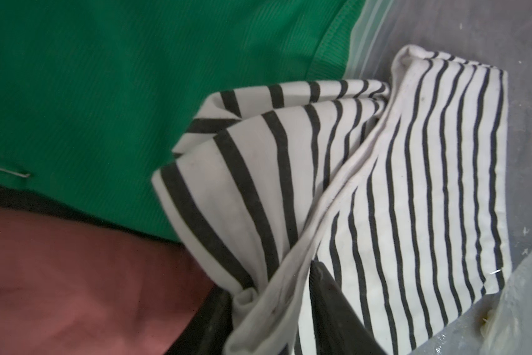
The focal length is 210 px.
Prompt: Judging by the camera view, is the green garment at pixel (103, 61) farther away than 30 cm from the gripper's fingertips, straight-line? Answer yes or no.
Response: No

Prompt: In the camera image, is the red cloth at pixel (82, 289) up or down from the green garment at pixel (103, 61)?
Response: down

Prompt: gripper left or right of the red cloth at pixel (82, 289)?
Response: right

